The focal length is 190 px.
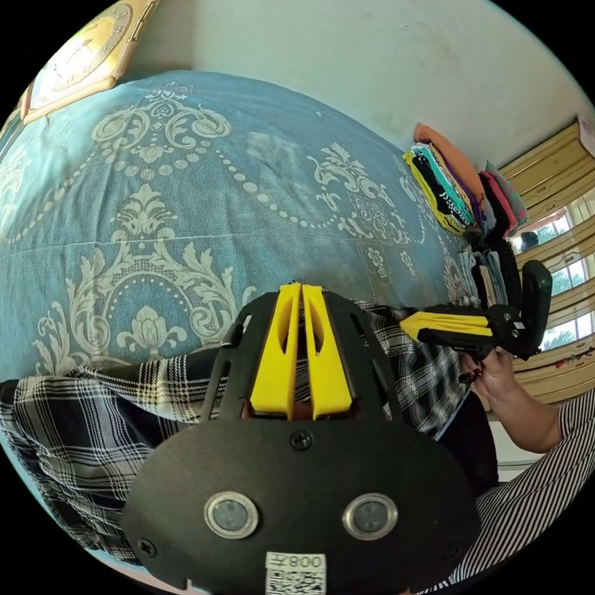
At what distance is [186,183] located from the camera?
23.1 cm

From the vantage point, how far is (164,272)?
19.5 centimetres

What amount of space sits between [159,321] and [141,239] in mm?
105

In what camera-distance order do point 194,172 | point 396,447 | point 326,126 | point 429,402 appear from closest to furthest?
point 396,447
point 194,172
point 429,402
point 326,126

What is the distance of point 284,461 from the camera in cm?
4.3

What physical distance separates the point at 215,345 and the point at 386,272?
1.132 feet

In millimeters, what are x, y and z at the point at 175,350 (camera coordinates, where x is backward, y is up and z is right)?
(-181, -56, -130)

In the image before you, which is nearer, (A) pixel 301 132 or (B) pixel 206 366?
(B) pixel 206 366

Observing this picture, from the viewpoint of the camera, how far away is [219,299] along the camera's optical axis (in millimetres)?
218

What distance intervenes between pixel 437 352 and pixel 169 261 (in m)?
0.557

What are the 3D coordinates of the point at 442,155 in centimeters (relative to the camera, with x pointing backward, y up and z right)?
(-64.0, 69.9, 71.3)

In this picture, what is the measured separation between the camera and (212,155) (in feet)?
0.860

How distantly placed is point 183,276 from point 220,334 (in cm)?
8.0

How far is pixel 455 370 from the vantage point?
1.395ft

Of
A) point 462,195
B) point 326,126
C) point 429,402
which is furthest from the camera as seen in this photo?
point 462,195

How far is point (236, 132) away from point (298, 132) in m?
0.176

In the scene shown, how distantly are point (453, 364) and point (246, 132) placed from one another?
77.7 centimetres

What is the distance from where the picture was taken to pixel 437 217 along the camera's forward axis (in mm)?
707

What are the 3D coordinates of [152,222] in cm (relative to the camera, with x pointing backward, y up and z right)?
(-19.8, 9.4, -18.5)

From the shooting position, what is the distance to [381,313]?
0.319 m

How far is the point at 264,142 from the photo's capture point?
12.79 inches

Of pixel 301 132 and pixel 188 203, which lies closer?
pixel 188 203

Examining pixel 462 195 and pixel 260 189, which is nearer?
pixel 260 189
